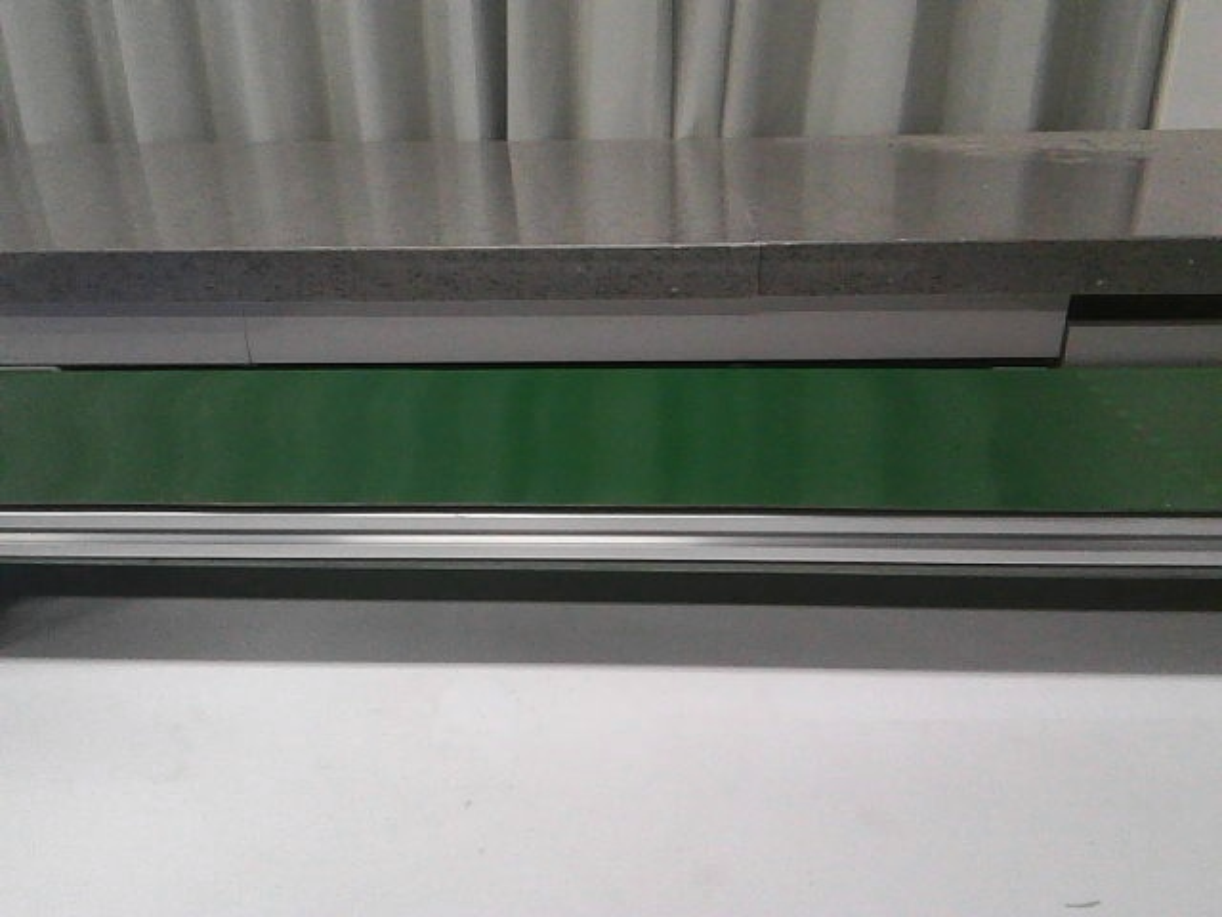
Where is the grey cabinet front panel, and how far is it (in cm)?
(1180, 331), 67.1 cm
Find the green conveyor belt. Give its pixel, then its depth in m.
(846, 440), 0.404 m
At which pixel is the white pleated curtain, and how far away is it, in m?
(75, 73), 1.261 m
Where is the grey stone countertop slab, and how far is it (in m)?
(388, 222), 1.313 m
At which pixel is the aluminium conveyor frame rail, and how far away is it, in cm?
(27, 537), 37.6 cm
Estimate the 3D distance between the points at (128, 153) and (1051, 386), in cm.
132.7
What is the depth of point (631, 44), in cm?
117.6
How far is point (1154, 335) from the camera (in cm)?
67.1
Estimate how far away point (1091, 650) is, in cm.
37.8
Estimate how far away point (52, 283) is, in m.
0.669
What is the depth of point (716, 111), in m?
1.204
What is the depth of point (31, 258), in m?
0.665
